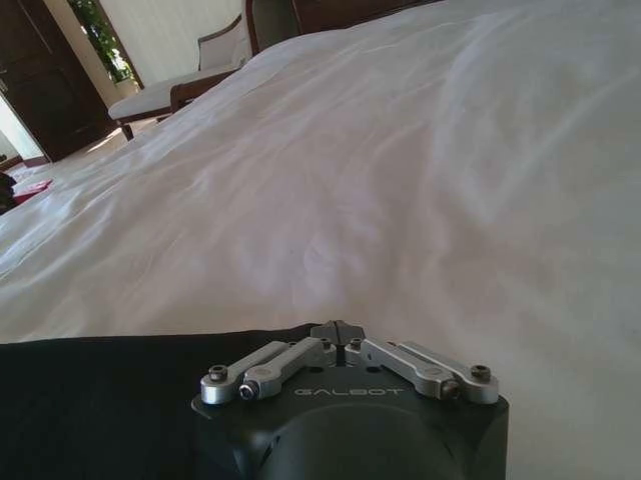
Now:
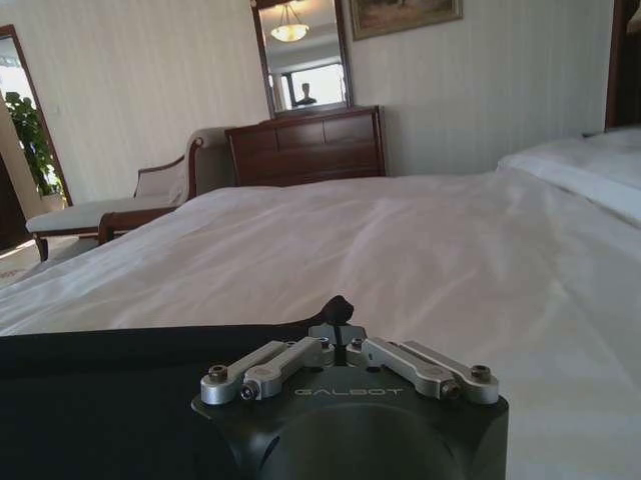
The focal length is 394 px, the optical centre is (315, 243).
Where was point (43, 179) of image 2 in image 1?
[112, 65]
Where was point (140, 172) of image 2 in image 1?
[200, 41]
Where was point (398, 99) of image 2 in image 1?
out of view
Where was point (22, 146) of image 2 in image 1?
[85, 31]
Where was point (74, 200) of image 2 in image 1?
[145, 82]
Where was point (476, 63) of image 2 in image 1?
out of view
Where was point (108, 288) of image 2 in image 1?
[183, 150]
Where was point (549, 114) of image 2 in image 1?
out of view
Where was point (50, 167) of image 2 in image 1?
[115, 51]
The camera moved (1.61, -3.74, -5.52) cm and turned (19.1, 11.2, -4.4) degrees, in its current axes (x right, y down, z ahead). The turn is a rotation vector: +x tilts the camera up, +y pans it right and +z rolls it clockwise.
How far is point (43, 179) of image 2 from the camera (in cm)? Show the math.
Same point in image 1: (112, 65)
Lens distortion: small
With the camera's turn undone = (112, 65) rotated by (-19.1, -11.2, 4.4) degrees = (40, 178)
Parallax in x = 40 - 43 = -3 px, too small to triangulate
Depth ≈ 470.4 cm
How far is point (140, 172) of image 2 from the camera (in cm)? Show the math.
Same point in image 1: (200, 41)
Lens distortion: small
With the camera's turn undone = (200, 41) rotated by (-19.1, -11.2, 4.4) degrees = (139, 169)
Parallax in y = 169 - 172 = -3 px, too small to triangulate
Depth ≈ 368.6 cm
